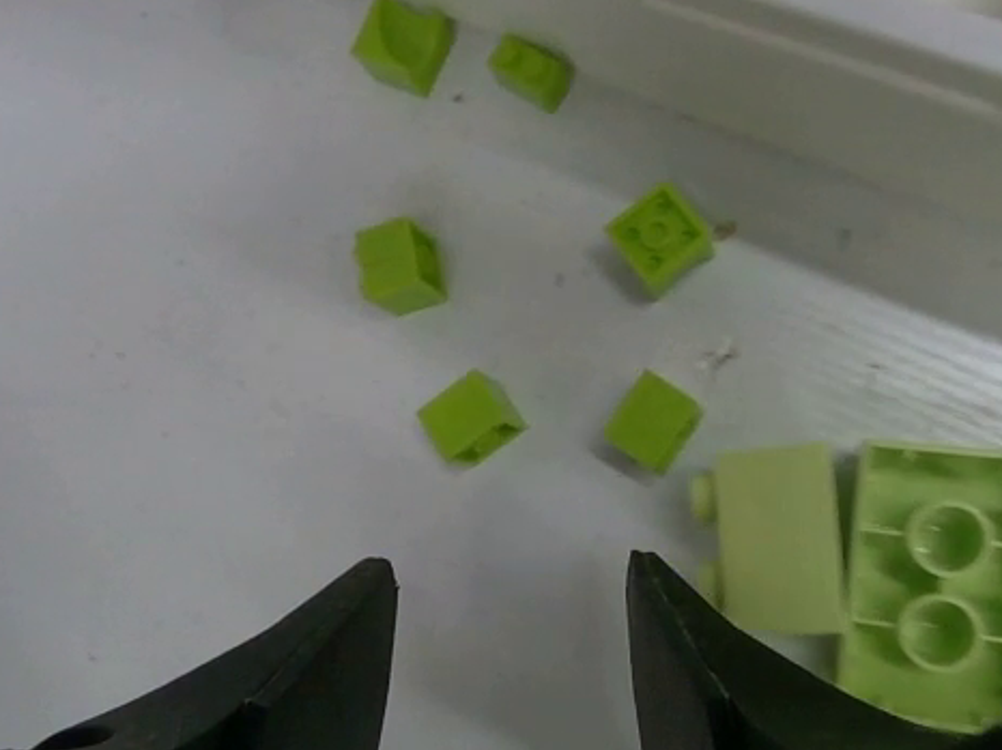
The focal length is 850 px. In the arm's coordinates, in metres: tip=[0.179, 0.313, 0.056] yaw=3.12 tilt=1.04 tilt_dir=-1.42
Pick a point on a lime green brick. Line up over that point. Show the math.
Lime green brick: pixel (527, 69)
Spot straight below the gripper: (560, 575)
Error right in the image ≈ -0.001 m
Error up in the image ≈ 0.107 m
Image right, in the arm's axes = (cos(yaw), sin(yaw)) = (cos(3.12), sin(3.12)) = (-1.000, 0.022)
Image up, in the arm's axes = (-sin(yaw), cos(yaw)) = (-0.022, -1.000)
Move = error right × image right + error up × image up = -0.001 × (-1.000, 0.022) + 0.107 × (-0.022, -1.000) = (-0.001, -0.107) m
New position = tip + move = (0.179, 0.313) + (-0.001, -0.107) = (0.178, 0.206) m
Distance to move = √((-0.001)² + (-0.107)²) = 0.107 m
Lined up to begin with (within 0.02 m)? 0.107 ≥ 0.02, so no
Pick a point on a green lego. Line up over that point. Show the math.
Green lego: pixel (403, 44)
Spot straight below the gripper: (560, 575)
Error right in the image ≈ -0.031 m
Error up in the image ≈ 0.119 m
Image right, in the arm's axes = (cos(yaw), sin(yaw)) = (cos(3.12), sin(3.12)) = (-1.000, 0.022)
Image up, in the arm's axes = (-sin(yaw), cos(yaw)) = (-0.022, -1.000)
Move = error right × image right + error up × image up = -0.031 × (-1.000, 0.022) + 0.119 × (-0.022, -1.000) = (0.028, -0.120) m
New position = tip + move = (0.179, 0.313) + (0.028, -0.120) = (0.207, 0.193) m
Distance to move = √(0.028² + (-0.120)²) = 0.123 m
Lined up to begin with (within 0.02 m)? 0.123 ≥ 0.02, so no
